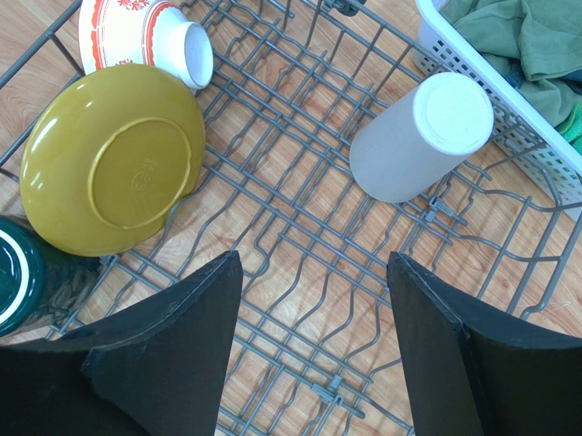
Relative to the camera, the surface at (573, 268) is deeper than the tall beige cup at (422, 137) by 15.9cm.
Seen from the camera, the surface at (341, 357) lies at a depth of 36.9cm.
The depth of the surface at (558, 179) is 37.1cm.
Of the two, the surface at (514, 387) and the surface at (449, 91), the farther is the surface at (449, 91).
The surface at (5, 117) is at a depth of 36.0cm.
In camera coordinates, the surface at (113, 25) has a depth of 27.2cm.
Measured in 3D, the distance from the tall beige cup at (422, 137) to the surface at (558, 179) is 21.2cm.
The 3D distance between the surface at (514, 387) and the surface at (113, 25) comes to 30.8cm.
